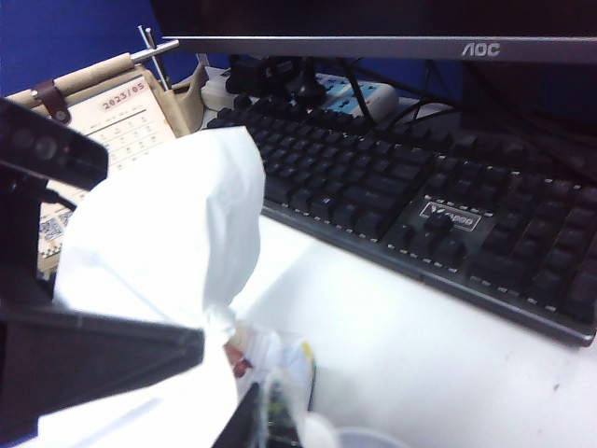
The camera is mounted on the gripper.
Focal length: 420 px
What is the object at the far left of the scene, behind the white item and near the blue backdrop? A desk calendar
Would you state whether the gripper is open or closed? The gripper appears to be open.
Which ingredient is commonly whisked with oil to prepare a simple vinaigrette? Vinegar
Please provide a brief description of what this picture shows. A dark gripper is beside a crumpled white item on a white desk, with a black keyboard, a calendar, a power strip and the lower edge of a monitor behind it.
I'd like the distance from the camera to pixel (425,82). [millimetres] 472
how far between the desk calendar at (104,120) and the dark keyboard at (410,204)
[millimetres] 284
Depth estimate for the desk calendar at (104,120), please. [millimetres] 390
